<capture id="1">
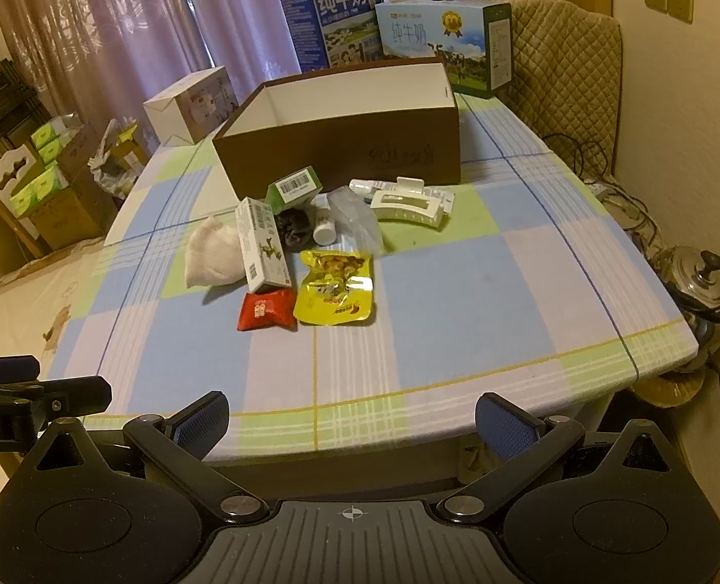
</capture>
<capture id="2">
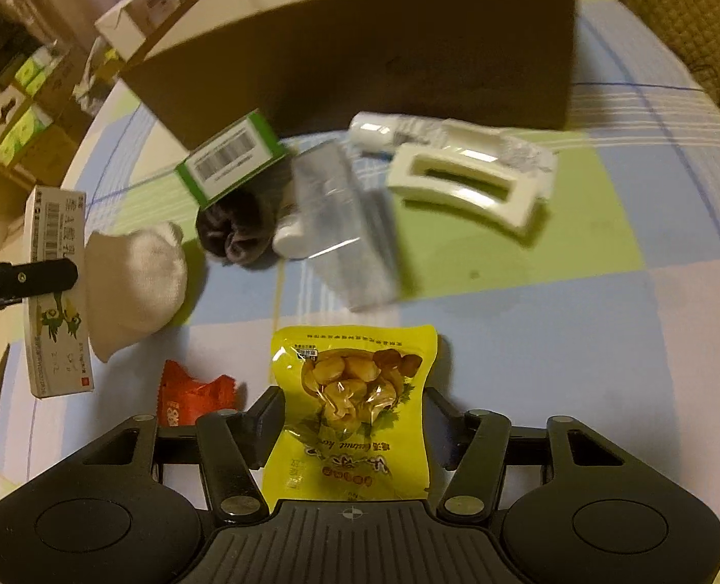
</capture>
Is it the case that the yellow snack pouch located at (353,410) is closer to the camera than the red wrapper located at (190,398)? Yes
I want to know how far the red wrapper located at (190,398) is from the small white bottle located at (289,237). 11.1 cm
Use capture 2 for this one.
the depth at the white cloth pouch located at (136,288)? 22.7 cm
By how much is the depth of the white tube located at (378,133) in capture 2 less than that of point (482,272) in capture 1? 15.1 cm
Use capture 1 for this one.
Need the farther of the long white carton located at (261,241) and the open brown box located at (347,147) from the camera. The open brown box
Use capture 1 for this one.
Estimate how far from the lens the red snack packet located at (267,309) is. 38.5 cm
